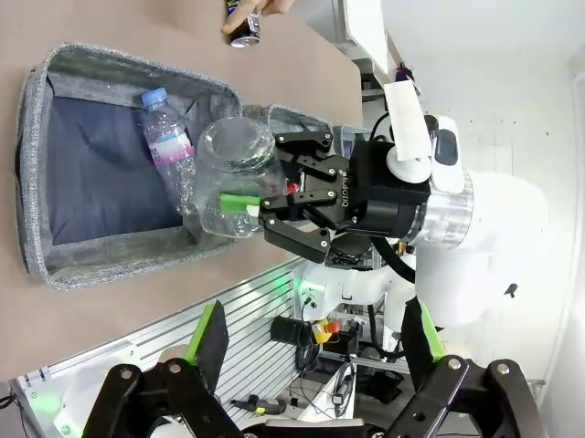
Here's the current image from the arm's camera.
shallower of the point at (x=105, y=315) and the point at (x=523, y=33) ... point at (x=105, y=315)
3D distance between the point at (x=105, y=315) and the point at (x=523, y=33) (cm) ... 348.8
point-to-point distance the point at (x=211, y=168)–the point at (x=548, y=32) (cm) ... 331.8
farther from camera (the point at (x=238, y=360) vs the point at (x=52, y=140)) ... point at (x=238, y=360)
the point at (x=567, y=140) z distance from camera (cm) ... 264.7
